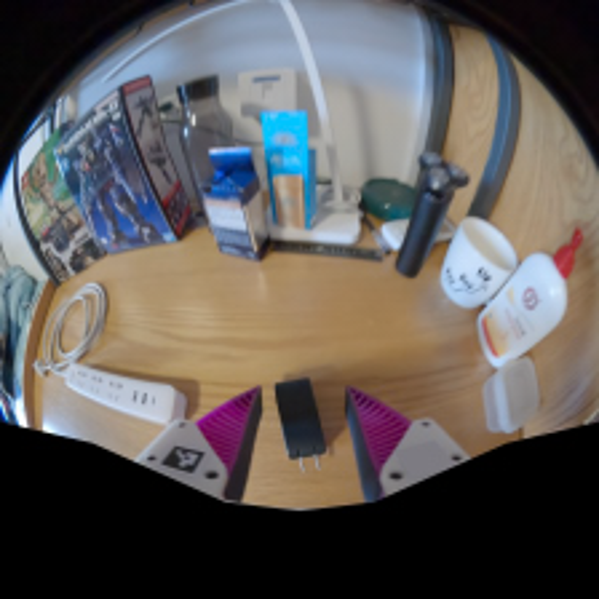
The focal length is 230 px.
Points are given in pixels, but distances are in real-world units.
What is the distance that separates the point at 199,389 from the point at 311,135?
444 mm

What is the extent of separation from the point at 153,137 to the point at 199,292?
24.7 cm

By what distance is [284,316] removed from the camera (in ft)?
0.869

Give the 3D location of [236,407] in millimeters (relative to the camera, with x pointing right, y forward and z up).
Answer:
(-37, 123, -64)

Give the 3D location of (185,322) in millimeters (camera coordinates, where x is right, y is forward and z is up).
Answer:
(-141, 265, -29)

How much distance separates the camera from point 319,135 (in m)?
0.360

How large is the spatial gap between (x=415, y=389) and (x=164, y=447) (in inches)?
8.92

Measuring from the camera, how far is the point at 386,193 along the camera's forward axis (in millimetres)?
347

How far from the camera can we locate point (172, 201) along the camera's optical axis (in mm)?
314

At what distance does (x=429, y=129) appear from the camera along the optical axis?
297mm

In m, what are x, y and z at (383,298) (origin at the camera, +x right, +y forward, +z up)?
(0.102, 0.274, 0.001)

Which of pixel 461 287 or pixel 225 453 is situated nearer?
pixel 225 453

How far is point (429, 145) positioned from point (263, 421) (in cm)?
51.3

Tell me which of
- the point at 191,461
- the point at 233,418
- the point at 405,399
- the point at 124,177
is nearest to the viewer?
the point at 191,461

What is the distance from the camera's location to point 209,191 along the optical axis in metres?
0.235

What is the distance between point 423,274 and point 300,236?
0.181 meters

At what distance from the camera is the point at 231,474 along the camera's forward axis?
2.61 inches

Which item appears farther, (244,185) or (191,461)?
(244,185)

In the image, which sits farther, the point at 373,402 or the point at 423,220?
the point at 423,220

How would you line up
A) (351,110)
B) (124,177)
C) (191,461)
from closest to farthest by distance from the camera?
1. (191,461)
2. (124,177)
3. (351,110)

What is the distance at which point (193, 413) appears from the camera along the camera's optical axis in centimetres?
20.1

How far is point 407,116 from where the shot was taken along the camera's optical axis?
301 mm

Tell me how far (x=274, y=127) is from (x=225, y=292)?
0.686 ft
